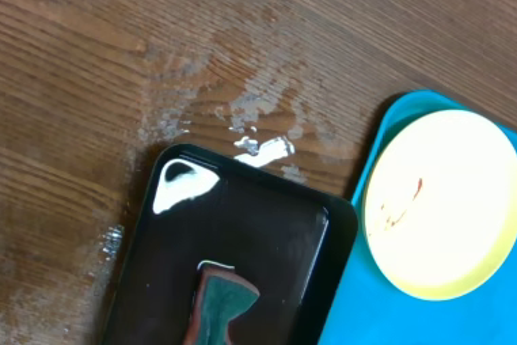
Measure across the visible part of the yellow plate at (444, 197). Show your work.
Actual size ≈ 19.2 cm
Edge pixels: (444, 110), (444, 299)
Apparent size = 299 - 110 = 189 px
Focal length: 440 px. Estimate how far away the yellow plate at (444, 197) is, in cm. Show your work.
Distance = focal length * actual size / apparent size = 440 * 19.2 / 189 = 44.7 cm
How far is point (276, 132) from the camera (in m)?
0.398
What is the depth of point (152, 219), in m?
0.377
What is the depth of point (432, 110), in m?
0.430
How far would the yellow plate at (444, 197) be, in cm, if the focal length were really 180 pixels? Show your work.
Distance = focal length * actual size / apparent size = 180 * 19.2 / 189 = 18.3 cm
